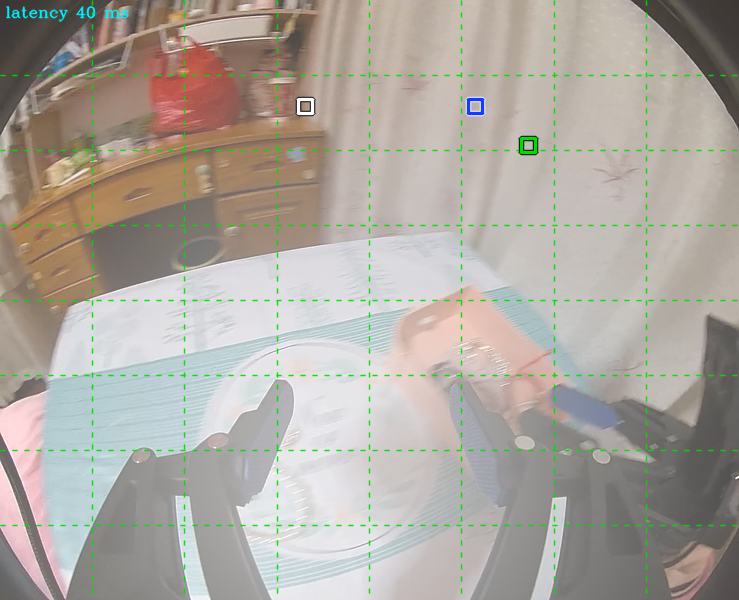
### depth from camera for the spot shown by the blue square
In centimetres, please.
35.4 centimetres

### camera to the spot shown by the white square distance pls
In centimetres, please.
83.5 centimetres

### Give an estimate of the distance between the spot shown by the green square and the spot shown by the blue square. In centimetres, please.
10.9 centimetres

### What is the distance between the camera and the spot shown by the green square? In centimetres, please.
33.5 centimetres

